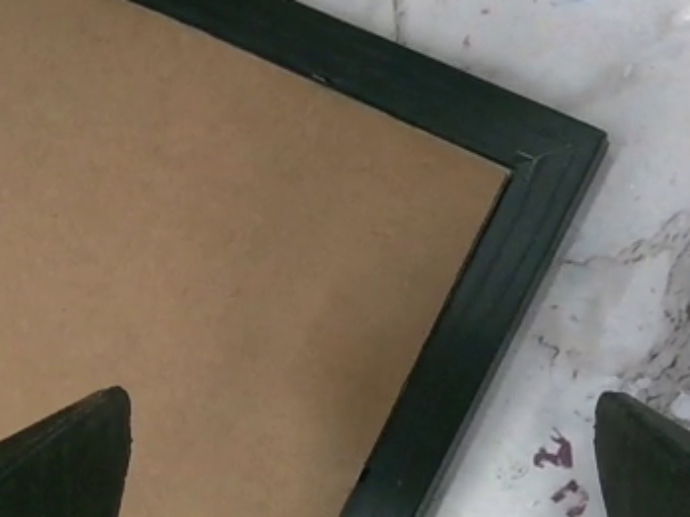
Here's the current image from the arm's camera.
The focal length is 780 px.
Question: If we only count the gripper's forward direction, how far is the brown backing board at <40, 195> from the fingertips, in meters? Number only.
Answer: 0.090

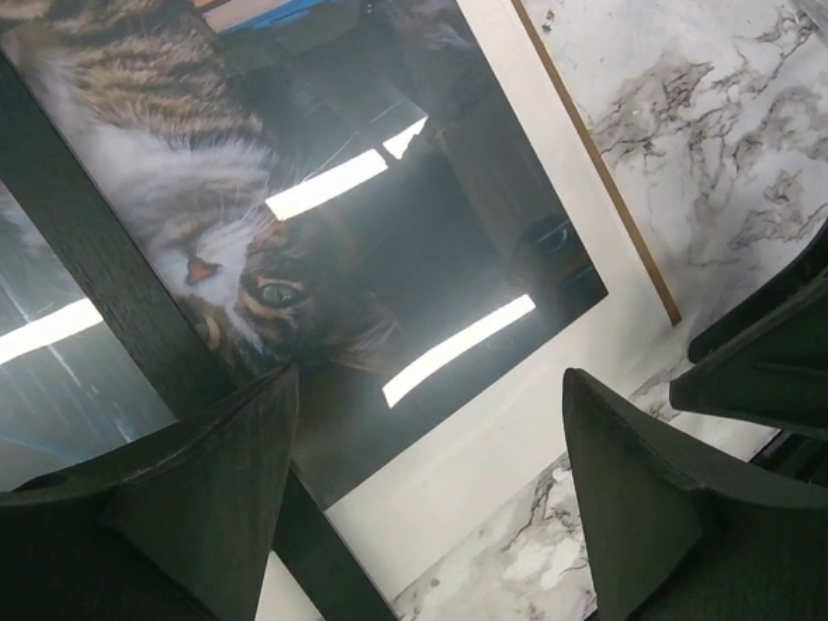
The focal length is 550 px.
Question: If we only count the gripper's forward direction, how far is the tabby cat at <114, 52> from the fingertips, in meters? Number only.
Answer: 0.113

